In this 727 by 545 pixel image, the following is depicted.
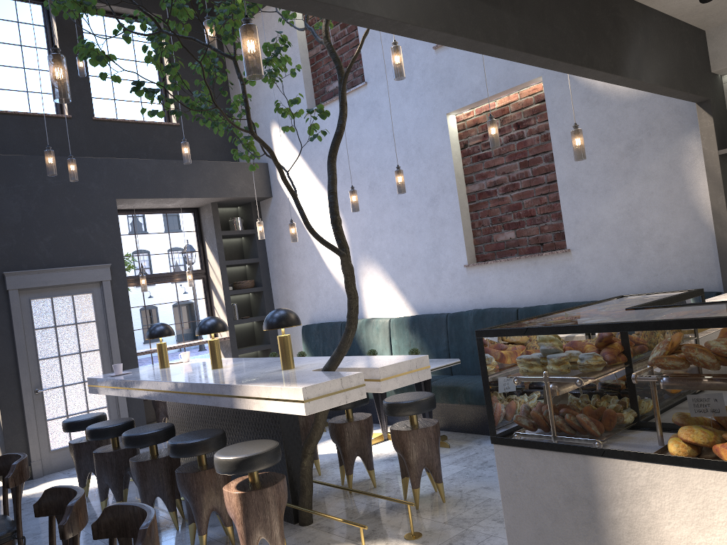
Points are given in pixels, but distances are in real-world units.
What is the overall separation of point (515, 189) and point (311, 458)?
3.44m

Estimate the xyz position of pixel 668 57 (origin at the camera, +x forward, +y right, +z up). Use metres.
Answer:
(4.00, 1.94, 1.40)

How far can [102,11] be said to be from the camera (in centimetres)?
323

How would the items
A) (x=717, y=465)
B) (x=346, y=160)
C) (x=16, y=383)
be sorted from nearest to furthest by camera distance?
(x=717, y=465), (x=16, y=383), (x=346, y=160)

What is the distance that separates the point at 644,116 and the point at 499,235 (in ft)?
5.95

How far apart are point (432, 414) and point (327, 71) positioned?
472 centimetres

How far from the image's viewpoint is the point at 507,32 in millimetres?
2837

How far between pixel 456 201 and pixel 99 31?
18.6 ft

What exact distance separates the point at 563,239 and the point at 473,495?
8.67 feet

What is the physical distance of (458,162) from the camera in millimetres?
6616

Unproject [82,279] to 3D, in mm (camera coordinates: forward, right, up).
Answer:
(7188, -3206, -9)

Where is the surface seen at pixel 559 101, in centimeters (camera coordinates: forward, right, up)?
(560, 174, 158)

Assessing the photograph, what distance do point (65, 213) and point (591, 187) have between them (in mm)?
5646

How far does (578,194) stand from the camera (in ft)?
18.2

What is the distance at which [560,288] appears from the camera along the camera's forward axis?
227 inches

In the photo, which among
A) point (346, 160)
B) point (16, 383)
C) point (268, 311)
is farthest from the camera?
point (268, 311)

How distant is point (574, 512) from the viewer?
7.32 ft

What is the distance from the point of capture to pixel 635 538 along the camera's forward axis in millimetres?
2069

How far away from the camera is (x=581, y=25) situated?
10.8 ft

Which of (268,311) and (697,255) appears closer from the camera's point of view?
(697,255)

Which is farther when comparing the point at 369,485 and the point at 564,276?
the point at 564,276

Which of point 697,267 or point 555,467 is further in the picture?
point 697,267

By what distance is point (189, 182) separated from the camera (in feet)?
27.0
